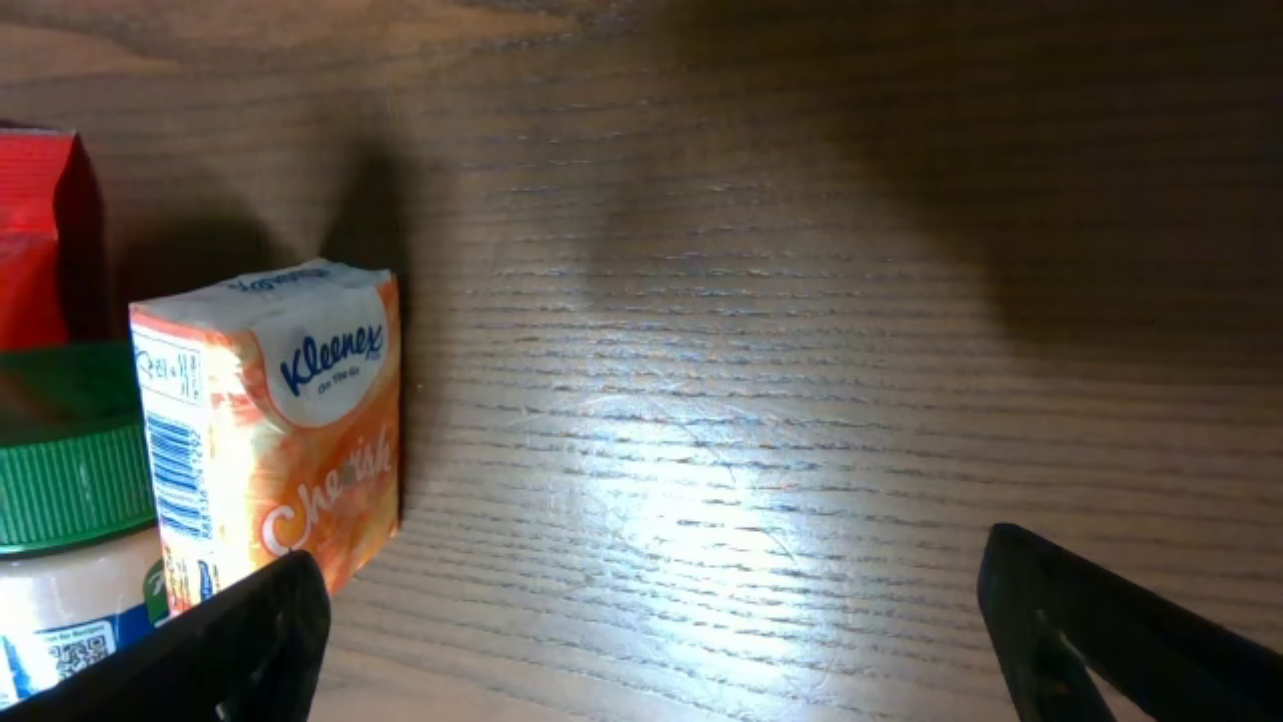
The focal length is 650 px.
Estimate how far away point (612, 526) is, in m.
0.16
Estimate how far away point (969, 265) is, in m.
0.12
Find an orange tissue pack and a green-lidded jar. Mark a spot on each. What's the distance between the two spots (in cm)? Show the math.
Orange tissue pack: at (265, 349), depth ≈ 11.7 cm
Green-lidded jar: at (83, 578), depth ≈ 13.2 cm
Gap in the image plane ≈ 6.6 cm
Depth gap = 13.2 − 11.7 = 1.5 cm
Total distance = √(gap in the image plane² + depth gap²) = √(6.6² + 1.5²) = 6.8 cm
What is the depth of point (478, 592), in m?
0.18
